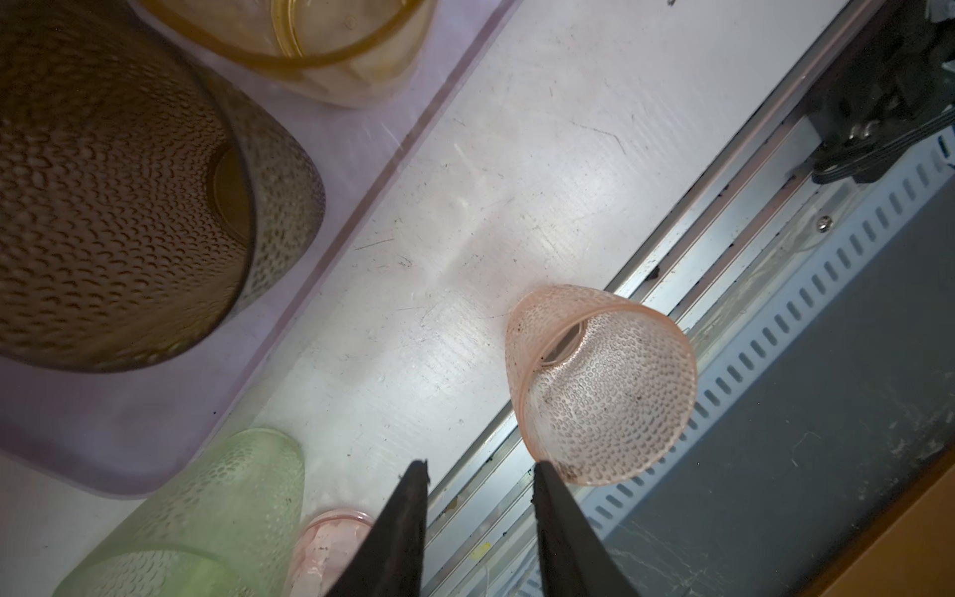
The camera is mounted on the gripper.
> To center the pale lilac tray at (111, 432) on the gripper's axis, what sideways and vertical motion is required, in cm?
19.6 centimeters to the left / 5.4 centimeters down
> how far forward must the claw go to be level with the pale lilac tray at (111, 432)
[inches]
2.7 inches
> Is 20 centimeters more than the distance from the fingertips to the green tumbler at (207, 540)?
yes
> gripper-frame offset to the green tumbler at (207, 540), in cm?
10.0 centimeters to the left / 4.4 centimeters down / 1.2 centimeters forward
